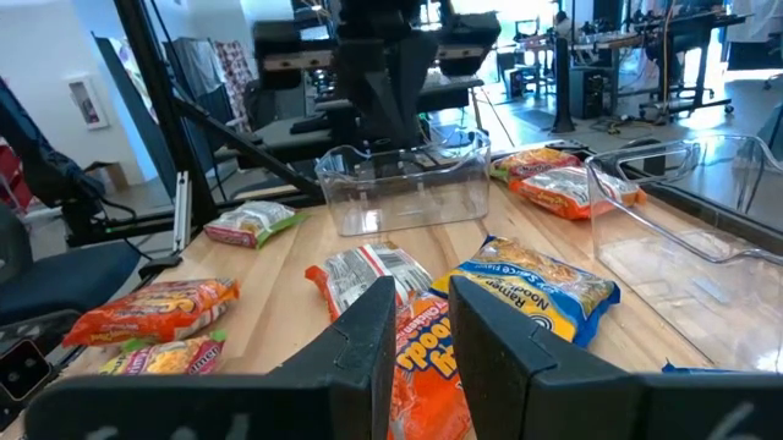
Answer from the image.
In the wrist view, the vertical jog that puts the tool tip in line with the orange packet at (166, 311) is 6.4 inches down.
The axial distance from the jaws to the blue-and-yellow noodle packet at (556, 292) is 7.9 inches.
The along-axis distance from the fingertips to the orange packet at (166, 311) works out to 9.3 inches.
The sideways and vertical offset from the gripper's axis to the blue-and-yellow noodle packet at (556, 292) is 5.2 inches right and 4.7 inches down.
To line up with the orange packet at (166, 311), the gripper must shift left.
